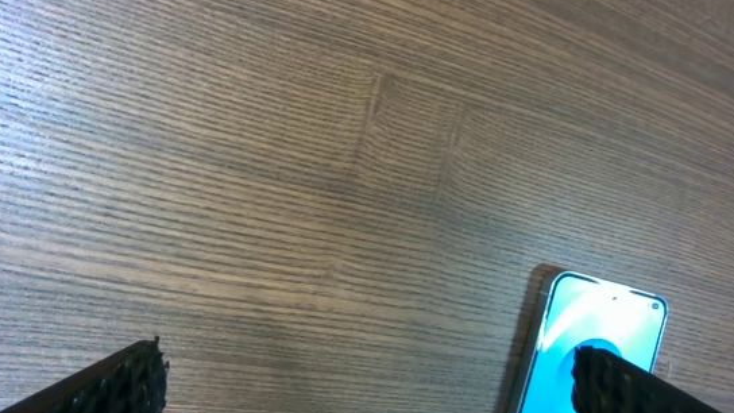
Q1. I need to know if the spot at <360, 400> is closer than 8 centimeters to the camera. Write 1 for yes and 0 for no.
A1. 0

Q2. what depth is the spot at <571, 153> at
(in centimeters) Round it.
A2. 20 centimeters

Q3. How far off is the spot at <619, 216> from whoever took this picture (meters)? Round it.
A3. 0.21 meters

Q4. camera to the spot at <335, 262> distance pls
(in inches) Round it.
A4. 7 inches

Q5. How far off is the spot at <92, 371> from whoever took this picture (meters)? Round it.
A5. 0.08 meters

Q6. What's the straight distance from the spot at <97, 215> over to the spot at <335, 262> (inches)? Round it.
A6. 3 inches

